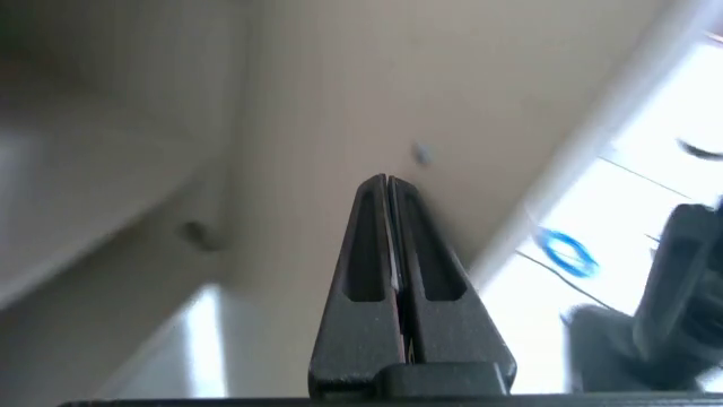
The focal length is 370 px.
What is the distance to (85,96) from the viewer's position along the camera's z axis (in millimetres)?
477

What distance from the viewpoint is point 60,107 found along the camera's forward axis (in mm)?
453

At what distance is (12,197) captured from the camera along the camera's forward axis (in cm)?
33.9

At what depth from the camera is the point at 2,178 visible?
0.351 metres

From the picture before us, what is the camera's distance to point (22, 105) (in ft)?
1.422

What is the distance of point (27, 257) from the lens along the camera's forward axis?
0.999 feet

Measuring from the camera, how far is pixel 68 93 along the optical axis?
47.6 centimetres

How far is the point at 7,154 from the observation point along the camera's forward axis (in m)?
0.373

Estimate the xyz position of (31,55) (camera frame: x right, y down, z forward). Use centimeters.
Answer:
(-44.5, -20.7, 48.9)

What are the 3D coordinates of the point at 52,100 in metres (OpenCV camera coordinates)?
(-0.391, -0.139, 0.460)

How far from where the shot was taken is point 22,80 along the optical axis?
466 millimetres
